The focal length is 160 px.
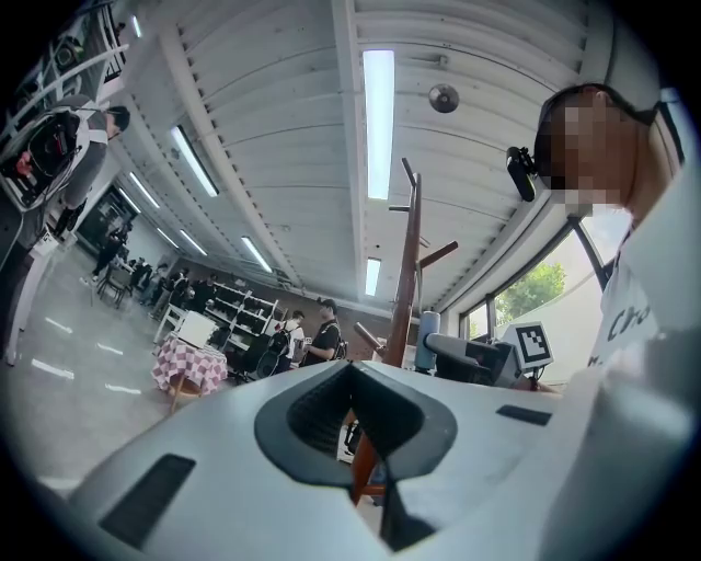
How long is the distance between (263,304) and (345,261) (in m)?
2.567

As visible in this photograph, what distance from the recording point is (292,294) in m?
4.749

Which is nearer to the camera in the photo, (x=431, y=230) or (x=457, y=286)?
(x=431, y=230)

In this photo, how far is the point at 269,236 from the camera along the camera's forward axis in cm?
321.4

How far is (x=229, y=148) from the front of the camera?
163.2 centimetres

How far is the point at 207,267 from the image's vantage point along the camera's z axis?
4.662 metres

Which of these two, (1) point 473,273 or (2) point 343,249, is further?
(2) point 343,249

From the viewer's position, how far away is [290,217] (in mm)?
2635

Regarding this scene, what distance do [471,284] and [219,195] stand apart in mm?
4766

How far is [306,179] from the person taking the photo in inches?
75.67

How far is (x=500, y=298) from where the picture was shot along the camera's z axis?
2.097 m

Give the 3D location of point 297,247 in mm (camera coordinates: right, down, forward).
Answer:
(-1113, -725, 3361)

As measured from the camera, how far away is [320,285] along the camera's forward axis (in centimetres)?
467.2

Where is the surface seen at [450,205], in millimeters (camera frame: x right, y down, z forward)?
(1170, -886, 1657)

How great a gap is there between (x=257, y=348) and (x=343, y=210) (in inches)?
124.65

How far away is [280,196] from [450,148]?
7.537ft
